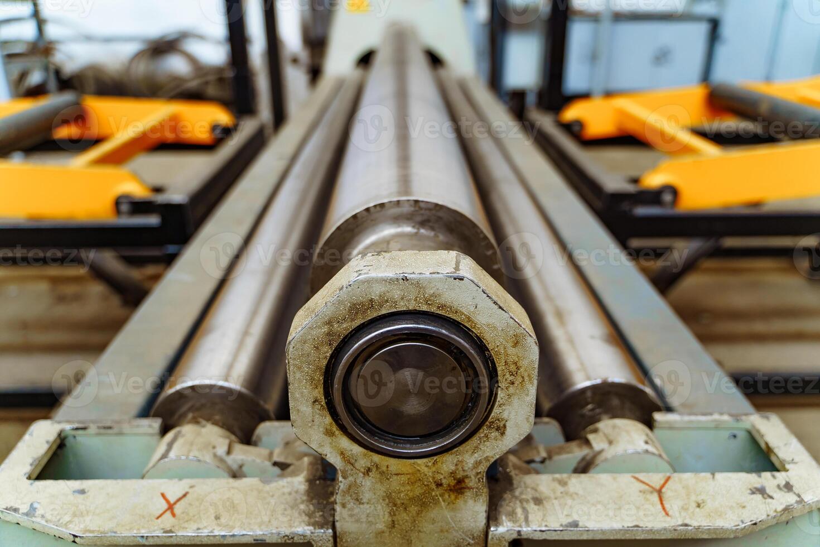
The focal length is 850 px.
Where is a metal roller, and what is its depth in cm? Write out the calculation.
Pixel: (406, 219)
Edges: (399, 25), (413, 455)
Size in pixels = sqrt((413 - 399)**2 + (455 - 25)**2) = 430 px
Physical size ~ 55.1 cm
Distance = focal length * physical size / size in pixels = 850 * 55.1 / 430 = 108.9 cm
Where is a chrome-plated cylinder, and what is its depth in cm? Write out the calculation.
Pixel: (261, 298)
Edges: (208, 419), (359, 71)
Size in pixels = sqrt((359 - 208)**2 + (419 - 71)**2) = 379 px
Physical size ~ 62.1 cm
Distance = focal length * physical size / size in pixels = 850 * 62.1 / 379 = 139.3 cm
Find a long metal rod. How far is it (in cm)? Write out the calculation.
Pixel: (553, 300)
Edges: (442, 71), (612, 417)
Size in pixels = sqrt((612 - 442)**2 + (417 - 71)**2) = 386 px
Physical size ~ 63.1 cm
Distance = focal length * physical size / size in pixels = 850 * 63.1 / 386 = 139.0 cm
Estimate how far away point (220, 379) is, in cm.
120.7
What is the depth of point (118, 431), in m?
1.114
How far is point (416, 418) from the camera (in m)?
0.902
